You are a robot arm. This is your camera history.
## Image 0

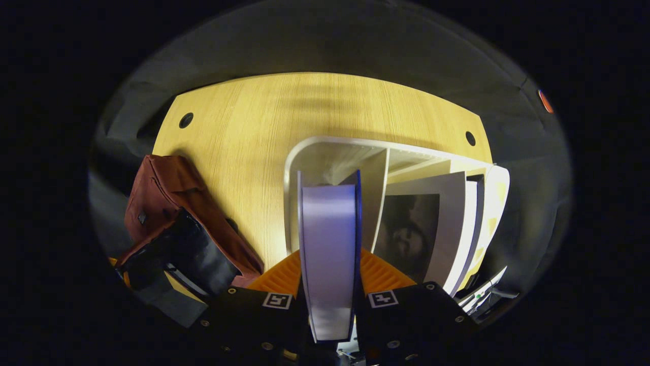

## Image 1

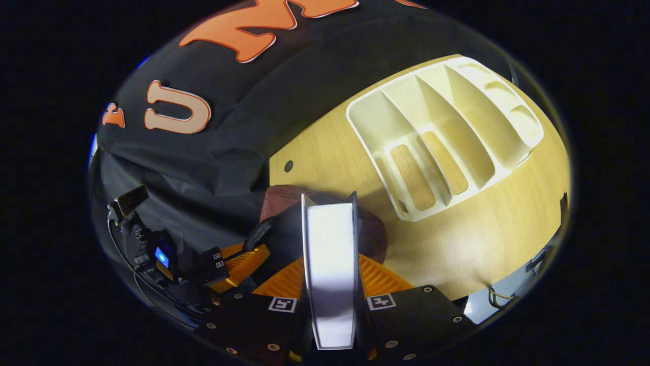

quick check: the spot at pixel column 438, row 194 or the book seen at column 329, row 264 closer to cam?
book seen at column 329, row 264

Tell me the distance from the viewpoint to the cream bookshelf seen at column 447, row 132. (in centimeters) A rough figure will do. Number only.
26

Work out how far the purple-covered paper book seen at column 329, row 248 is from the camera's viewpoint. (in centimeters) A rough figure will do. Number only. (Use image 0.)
10

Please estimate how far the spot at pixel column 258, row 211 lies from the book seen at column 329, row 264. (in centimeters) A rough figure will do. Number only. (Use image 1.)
81

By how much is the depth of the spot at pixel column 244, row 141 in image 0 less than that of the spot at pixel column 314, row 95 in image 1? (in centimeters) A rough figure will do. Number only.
16

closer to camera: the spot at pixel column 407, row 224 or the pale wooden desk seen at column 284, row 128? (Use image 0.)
spot at pixel column 407, row 224

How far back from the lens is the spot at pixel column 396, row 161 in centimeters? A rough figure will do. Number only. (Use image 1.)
37

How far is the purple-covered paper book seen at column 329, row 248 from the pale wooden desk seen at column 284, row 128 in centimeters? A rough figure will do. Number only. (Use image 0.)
29

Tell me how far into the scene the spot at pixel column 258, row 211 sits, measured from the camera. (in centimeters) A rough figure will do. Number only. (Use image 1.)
82

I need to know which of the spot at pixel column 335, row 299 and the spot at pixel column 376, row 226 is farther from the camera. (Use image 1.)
spot at pixel column 376, row 226

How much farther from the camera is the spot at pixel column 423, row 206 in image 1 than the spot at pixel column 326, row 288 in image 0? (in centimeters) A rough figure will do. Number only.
21

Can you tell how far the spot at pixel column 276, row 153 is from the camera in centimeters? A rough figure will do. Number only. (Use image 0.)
30

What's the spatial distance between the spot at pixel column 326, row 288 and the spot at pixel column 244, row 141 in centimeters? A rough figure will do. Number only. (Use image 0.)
32

